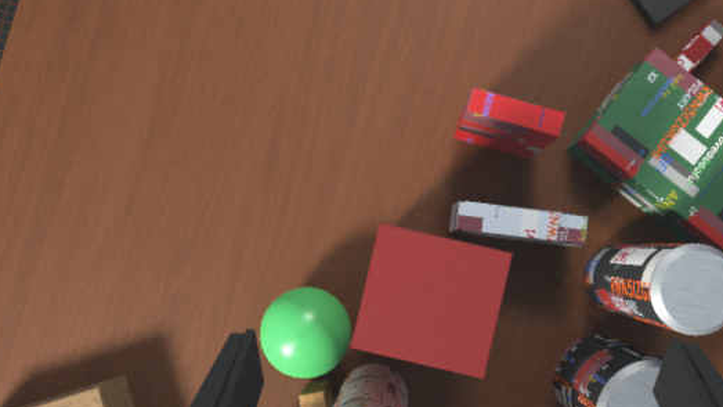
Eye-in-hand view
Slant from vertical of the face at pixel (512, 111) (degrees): 90 degrees
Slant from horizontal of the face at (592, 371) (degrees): 90 degrees
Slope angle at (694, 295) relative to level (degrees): 0 degrees
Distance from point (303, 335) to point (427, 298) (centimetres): 13.1 centimeters
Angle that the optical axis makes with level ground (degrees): 84 degrees
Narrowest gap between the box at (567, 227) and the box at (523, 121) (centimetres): 4.5 centimeters
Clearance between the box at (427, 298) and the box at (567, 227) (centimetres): 1.0 centimeters
